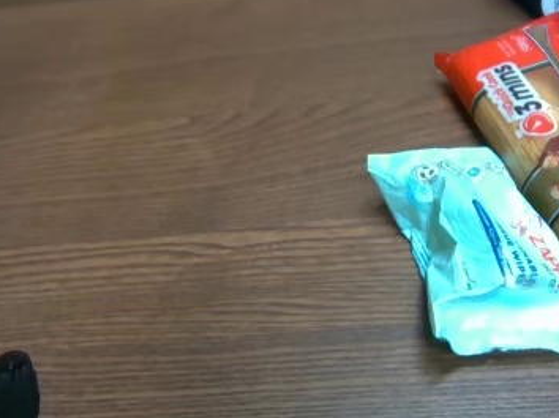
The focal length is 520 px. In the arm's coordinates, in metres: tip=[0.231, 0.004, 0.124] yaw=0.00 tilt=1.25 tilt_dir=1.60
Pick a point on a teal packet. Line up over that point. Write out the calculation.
Teal packet: pixel (510, 298)
Spot straight below the gripper: below the image
Offset right in the image ≈ 0.089 m
Offset up in the image ≈ 0.092 m
Image right, in the arm's axes = (cos(yaw), sin(yaw)) = (cos(0.00), sin(0.00)) = (1.000, 0.000)
Image up, in the arm's axes = (-sin(yaw), cos(yaw)) = (0.000, 1.000)
Move = offset right × image right + offset up × image up = 0.089 × (1.000, 0.000) + 0.092 × (0.000, 1.000) = (0.089, 0.092) m
New position = tip + move = (0.231, 0.004) + (0.089, 0.092) = (0.320, 0.096) m
Distance to move = √(0.089² + 0.092²) = 0.128 m
Lined up already (within 0.02 m)? 0.128 ≥ 0.02, so no
